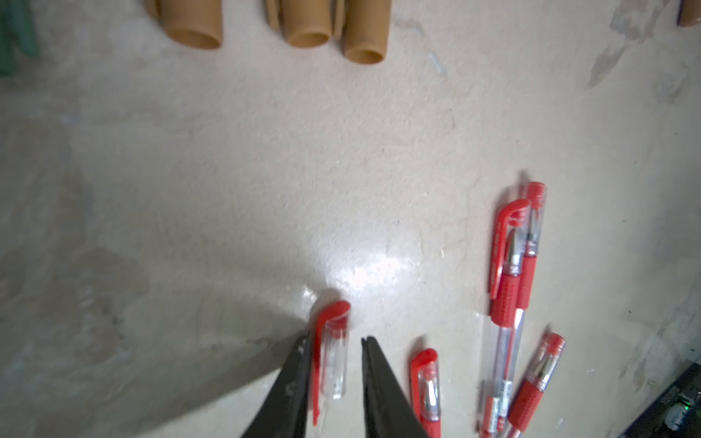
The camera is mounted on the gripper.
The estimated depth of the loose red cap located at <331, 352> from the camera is 10 centimeters.
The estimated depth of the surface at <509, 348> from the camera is 14 centimeters.
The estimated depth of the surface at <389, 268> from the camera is 11 centimeters.
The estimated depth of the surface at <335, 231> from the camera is 9 centimeters.
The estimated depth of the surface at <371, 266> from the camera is 10 centimeters.
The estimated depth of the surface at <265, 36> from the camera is 7 centimeters.
